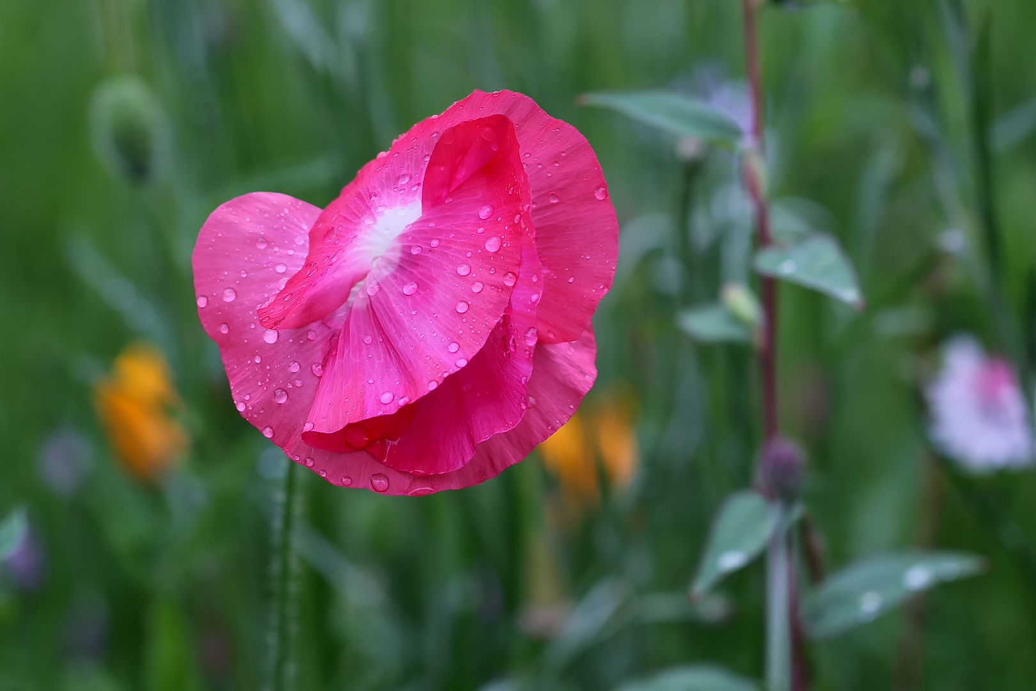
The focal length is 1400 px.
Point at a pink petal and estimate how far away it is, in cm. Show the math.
Pixel: (431, 285)
Endpoints: (335, 446), (512, 127)
Size in pixels = sqrt((512 - 335)^2 + (446 - 127)^2) = 365 px
Physical size ≈ 4.7 cm
Distance = focal length * physical size / size in pixels = 1400 * 4.7 / 365 = 18.0 cm
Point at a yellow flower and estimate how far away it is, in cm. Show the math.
Pixel: (141, 411)
Endpoints: (130, 346), (152, 481)
Size in pixels = sqrt((152 - 130)^2 + (481 - 346)^2) = 137 px
Physical size ≈ 3.4 cm
Distance = focal length * physical size / size in pixels = 1400 * 3.4 / 137 = 34.7 cm
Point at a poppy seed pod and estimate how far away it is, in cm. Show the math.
Pixel: (130, 130)
Endpoints: (113, 79), (148, 183)
Size in pixels = sqrt((148 - 113)^2 + (183 - 79)^2) = 110 px
Physical size ≈ 2.2 cm
Distance = focal length * physical size / size in pixels = 1400 * 2.2 / 110 = 28.0 cm
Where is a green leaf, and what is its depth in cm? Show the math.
Pixel: (880, 587)
Endpoints: (805, 617), (977, 556)
Size in pixels = sqrt((977 - 805)^2 + (617 - 556)^2) = 182 px
Physical size ≈ 2.9 cm
Distance = focal length * physical size / size in pixels = 1400 * 2.9 / 182 = 22.3 cm
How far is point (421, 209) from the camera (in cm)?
18.6
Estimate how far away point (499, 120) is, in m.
0.18
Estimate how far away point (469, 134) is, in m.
0.18
